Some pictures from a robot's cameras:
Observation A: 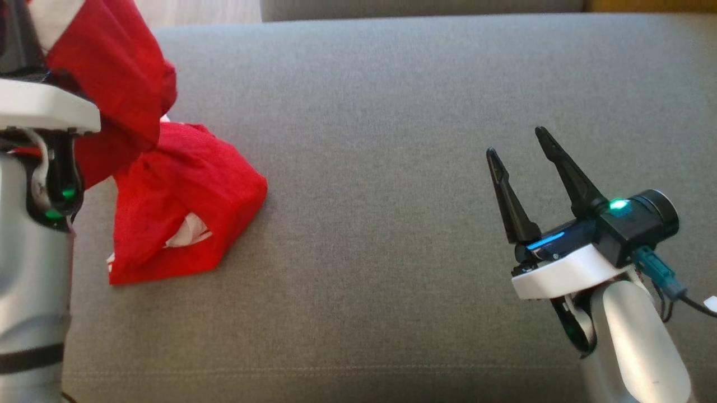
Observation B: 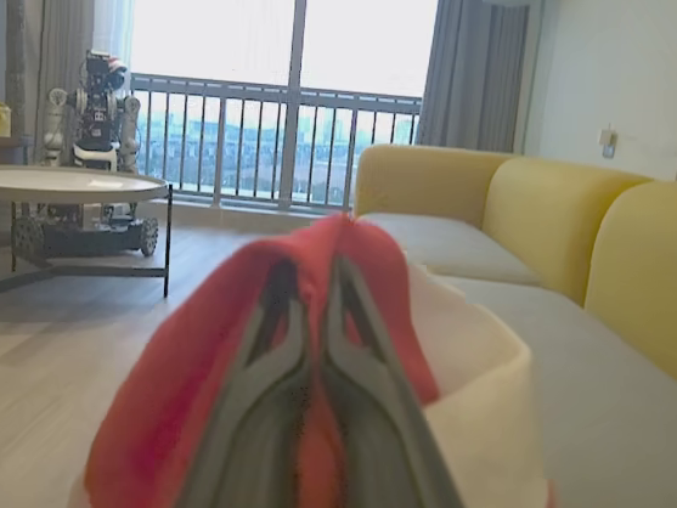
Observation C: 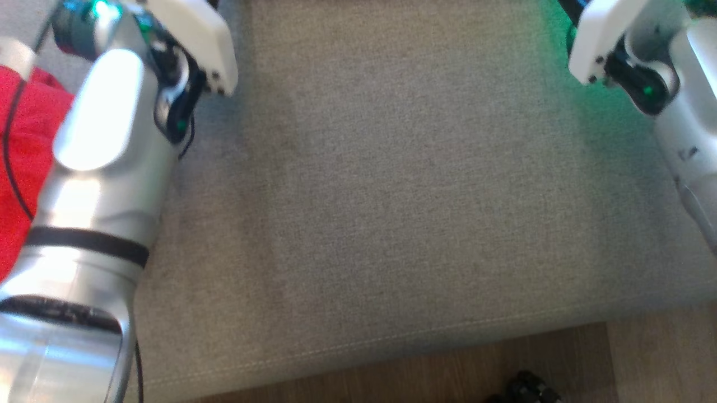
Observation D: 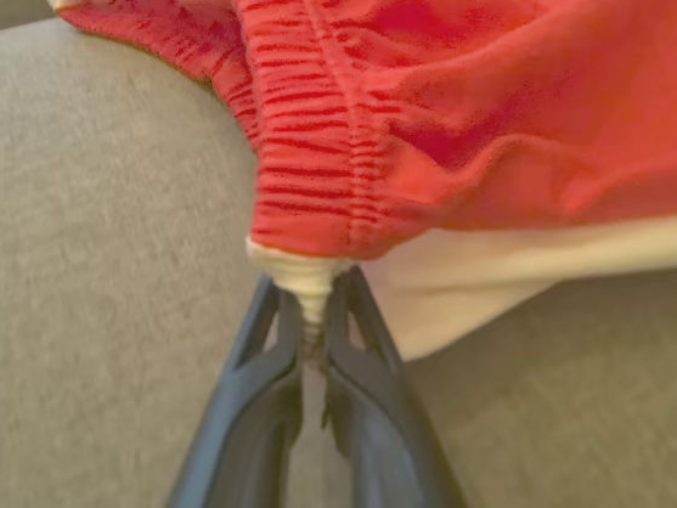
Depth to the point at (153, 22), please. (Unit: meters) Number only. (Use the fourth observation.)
0.17

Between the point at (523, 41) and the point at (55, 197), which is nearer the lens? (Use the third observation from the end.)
point at (55, 197)

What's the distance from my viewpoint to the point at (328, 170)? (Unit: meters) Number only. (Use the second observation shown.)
4.05

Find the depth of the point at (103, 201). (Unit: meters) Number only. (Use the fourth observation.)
0.14

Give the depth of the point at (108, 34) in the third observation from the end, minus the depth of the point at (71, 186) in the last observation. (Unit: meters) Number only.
3.58

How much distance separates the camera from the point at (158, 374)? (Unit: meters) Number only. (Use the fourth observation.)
0.12

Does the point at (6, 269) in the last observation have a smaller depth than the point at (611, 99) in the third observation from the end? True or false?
True

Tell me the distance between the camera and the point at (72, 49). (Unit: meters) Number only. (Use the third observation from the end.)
3.67

